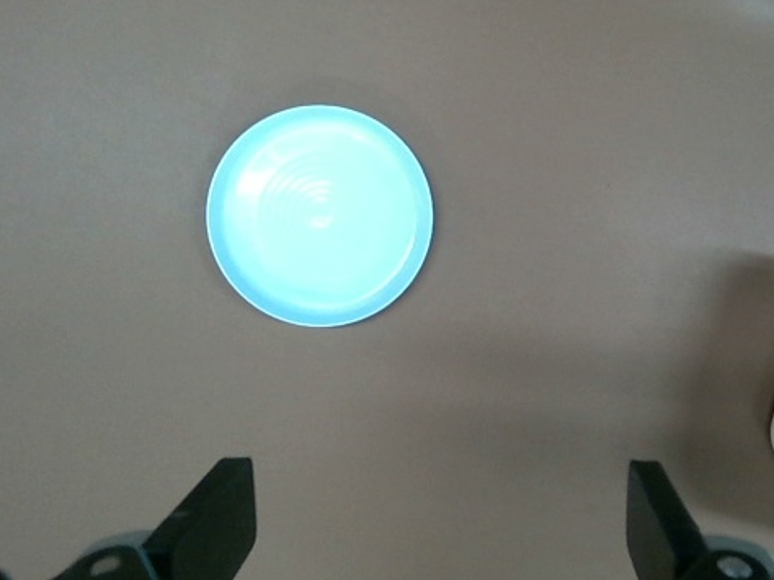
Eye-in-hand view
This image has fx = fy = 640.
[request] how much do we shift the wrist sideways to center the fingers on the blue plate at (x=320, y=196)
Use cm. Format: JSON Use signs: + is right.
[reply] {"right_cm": -12.7}
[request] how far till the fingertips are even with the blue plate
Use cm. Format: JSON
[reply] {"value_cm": 38.7}
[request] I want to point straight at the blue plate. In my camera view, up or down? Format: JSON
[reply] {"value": "up"}
